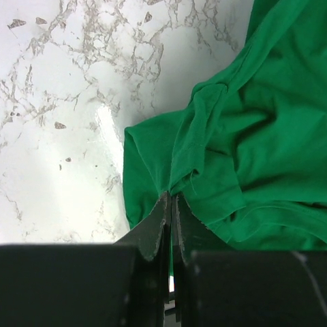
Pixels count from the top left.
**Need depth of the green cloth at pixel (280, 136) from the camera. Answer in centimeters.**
Roughly 23.9 cm from the viewpoint.

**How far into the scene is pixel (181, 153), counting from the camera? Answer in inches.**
Roughly 6.9 in from the viewpoint.

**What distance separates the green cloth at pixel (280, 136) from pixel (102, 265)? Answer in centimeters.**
About 23.9 cm apart.

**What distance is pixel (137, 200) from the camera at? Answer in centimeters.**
Close to 27.1 cm.

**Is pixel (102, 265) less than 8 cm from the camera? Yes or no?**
Yes

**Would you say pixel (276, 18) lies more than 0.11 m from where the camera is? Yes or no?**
Yes

